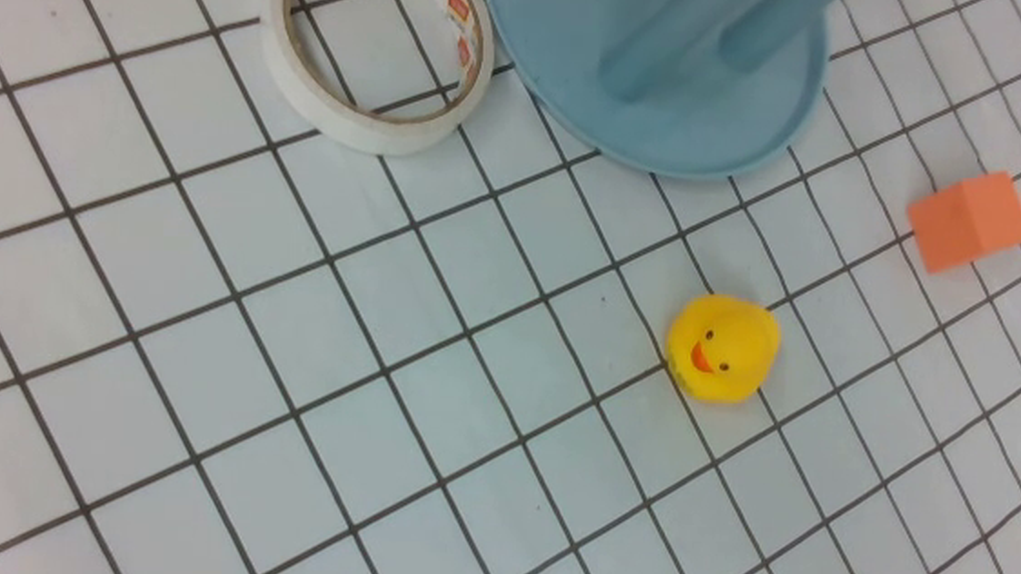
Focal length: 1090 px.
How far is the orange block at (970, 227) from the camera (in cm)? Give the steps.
Actual span: about 3.7 cm
Endpoints: (955, 186), (982, 257)
Span in pixels = sqrt((982 - 955)^2 + (257 - 186)^2) = 76 px
Distance = focal length * actual span / span in pixels = 1090 * 3.7 / 76 = 53.1 cm
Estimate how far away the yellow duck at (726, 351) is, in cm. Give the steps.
Actual span: about 4.4 cm
Endpoints: (669, 332), (771, 366)
Span in pixels = sqrt((771 - 669)^2 + (366 - 332)^2) = 108 px
Distance = focal length * actual span / span in pixels = 1090 * 4.4 / 108 = 44.4 cm
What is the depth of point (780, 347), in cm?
50.8
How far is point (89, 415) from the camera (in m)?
0.376
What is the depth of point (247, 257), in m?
0.409
